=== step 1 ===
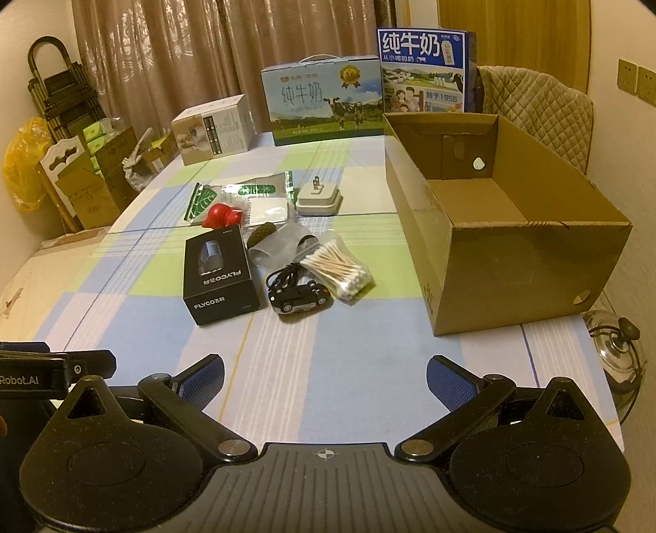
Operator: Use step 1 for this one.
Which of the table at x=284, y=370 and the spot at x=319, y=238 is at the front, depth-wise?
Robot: the table at x=284, y=370
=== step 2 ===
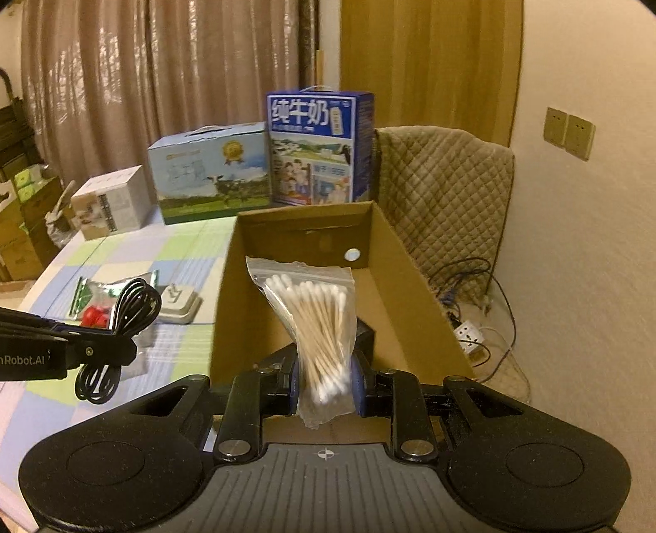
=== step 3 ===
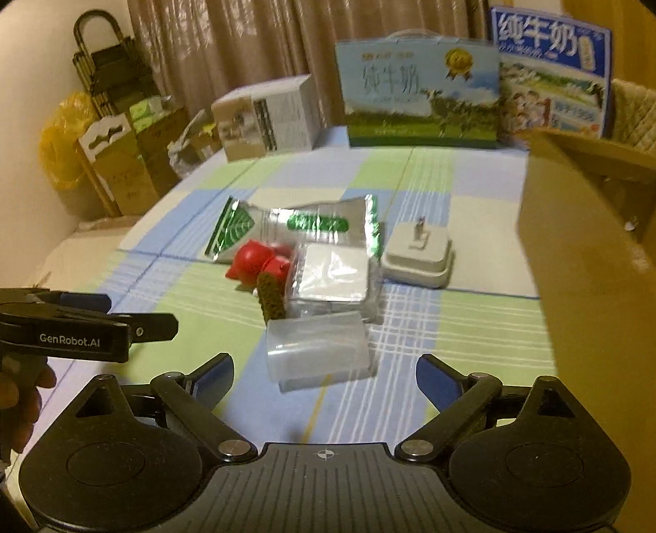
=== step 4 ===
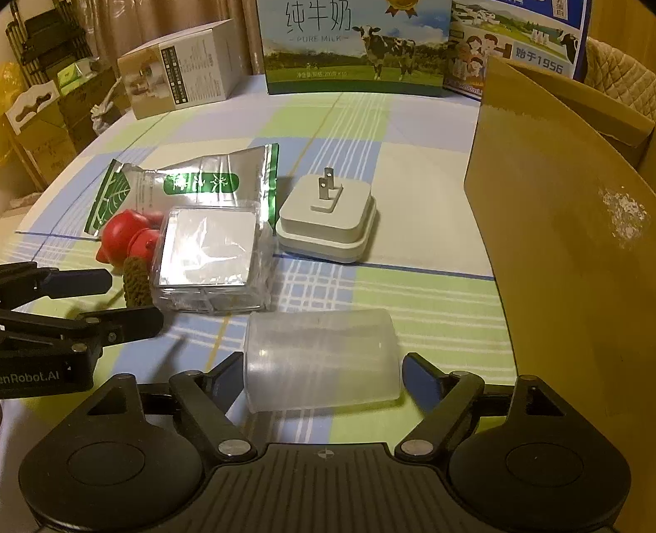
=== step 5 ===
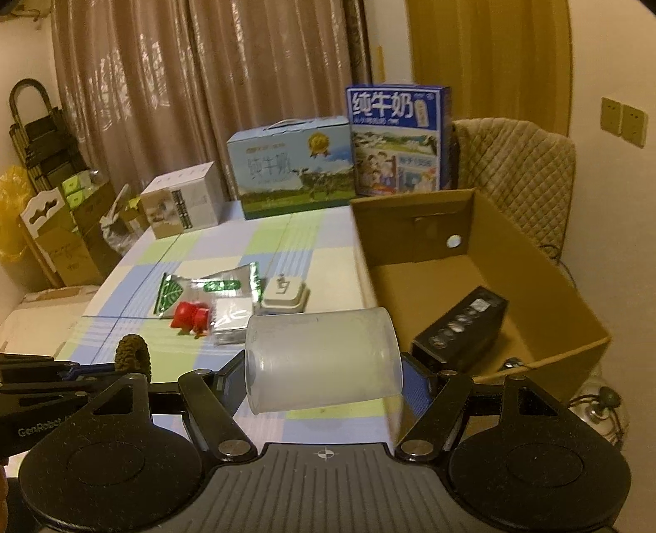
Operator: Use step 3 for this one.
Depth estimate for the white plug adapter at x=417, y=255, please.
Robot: 269 mm
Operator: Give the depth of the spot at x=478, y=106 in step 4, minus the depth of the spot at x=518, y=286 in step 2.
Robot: -379 mm
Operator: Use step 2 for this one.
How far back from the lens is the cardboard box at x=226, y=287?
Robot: 337 mm
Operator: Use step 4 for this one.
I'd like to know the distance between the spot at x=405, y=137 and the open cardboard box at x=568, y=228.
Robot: 253 mm
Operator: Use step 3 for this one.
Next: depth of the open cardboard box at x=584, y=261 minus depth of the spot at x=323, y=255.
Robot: -122 mm
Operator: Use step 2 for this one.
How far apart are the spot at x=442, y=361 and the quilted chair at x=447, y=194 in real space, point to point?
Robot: 603 mm
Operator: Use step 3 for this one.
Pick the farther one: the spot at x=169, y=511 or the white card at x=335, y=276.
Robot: the white card at x=335, y=276
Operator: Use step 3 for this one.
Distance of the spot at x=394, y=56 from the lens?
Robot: 412 mm
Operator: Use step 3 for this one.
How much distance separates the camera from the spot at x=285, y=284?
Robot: 277 mm
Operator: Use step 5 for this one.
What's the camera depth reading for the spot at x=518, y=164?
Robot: 692 mm
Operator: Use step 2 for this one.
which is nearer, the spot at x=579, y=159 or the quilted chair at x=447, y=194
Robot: the spot at x=579, y=159
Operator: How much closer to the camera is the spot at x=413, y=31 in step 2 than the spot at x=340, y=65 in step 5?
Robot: 661 mm
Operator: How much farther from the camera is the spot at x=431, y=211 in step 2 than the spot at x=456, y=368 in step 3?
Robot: 581 mm
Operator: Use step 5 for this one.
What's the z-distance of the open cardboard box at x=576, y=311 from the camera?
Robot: 246 mm
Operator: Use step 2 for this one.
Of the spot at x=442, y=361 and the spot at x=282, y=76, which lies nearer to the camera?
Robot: the spot at x=442, y=361
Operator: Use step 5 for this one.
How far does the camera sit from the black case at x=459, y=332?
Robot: 295 mm
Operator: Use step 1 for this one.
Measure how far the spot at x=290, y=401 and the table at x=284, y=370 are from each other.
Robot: 34 mm
